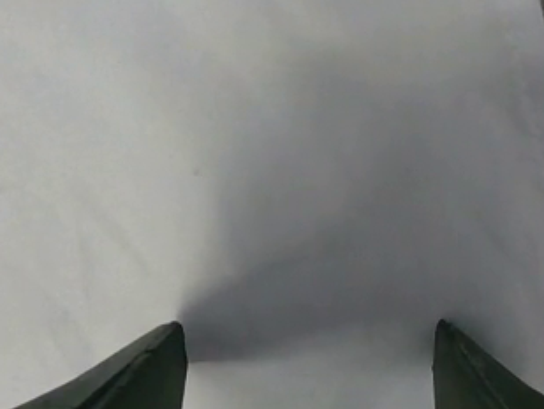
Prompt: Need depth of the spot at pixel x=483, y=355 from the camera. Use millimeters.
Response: About 119 mm

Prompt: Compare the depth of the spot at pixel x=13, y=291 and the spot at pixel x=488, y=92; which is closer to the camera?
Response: The spot at pixel x=488, y=92

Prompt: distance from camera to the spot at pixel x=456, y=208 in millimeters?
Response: About 136 mm

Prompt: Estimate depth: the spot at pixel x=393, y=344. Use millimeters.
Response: About 149 mm

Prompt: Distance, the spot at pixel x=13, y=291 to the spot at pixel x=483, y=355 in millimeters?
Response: About 106 mm

